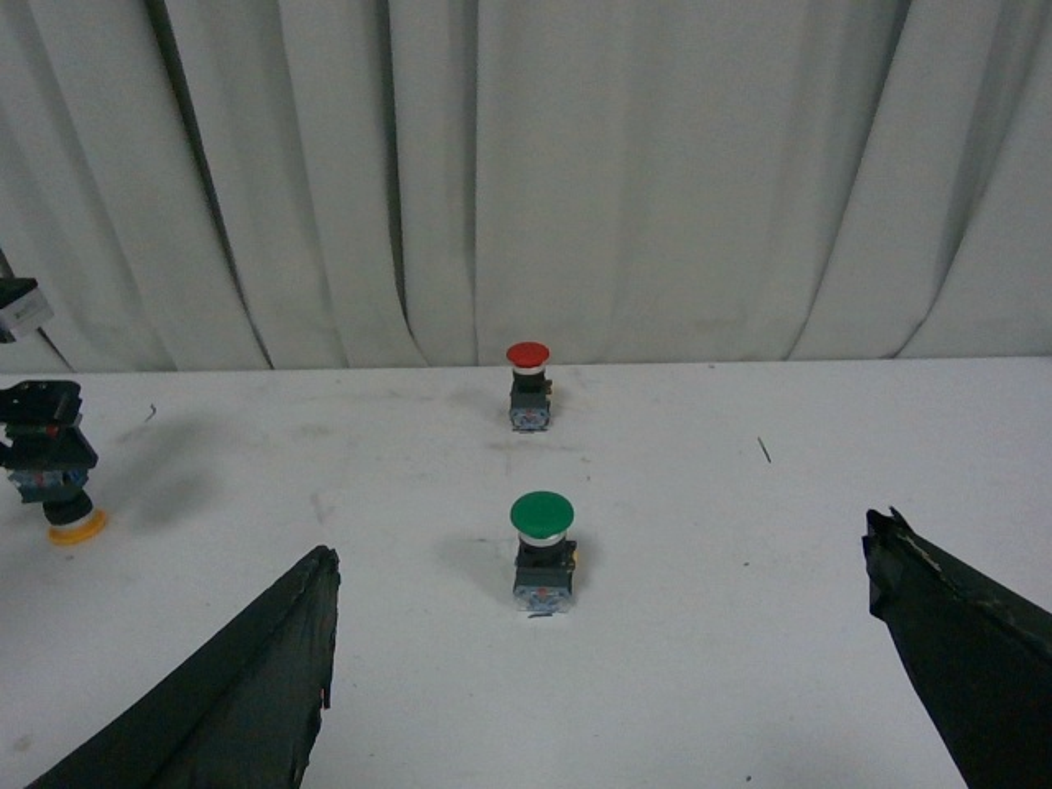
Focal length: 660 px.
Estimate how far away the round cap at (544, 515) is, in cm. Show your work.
Physical size ≈ 3.8 cm
Edge pixels: (510, 515), (572, 515)
Apparent size = 572 − 510 = 62 px
Depth = focal length × physical size / apparent size = 660 × 3.8 / 62 = 40.5 cm
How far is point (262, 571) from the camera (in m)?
0.462
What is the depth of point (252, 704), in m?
0.073
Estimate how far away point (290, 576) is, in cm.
8.8
